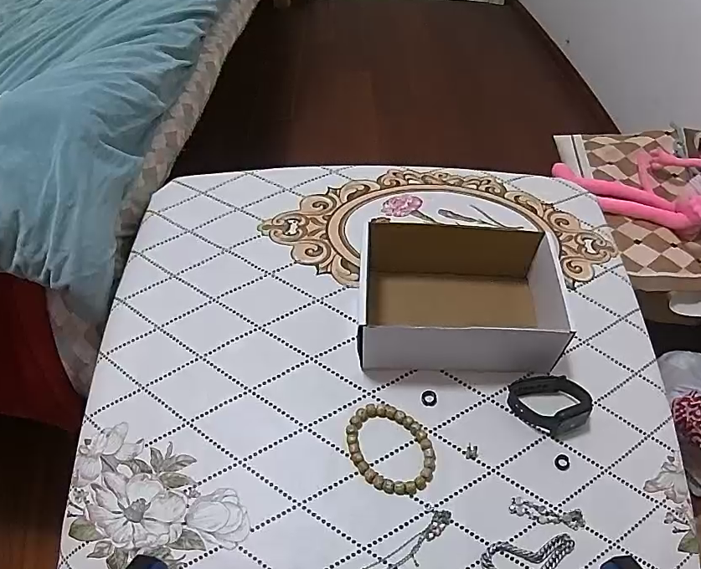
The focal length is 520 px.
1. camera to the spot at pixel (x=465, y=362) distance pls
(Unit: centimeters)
44.1 centimeters.
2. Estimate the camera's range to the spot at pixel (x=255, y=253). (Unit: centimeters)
54.8 centimeters.
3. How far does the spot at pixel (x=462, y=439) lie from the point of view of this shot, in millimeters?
410 millimeters.
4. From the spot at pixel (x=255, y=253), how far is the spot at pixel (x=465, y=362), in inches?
9.9 inches.
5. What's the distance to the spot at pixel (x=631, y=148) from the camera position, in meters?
1.032 meters.
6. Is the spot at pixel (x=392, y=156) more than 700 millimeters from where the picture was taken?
Yes.
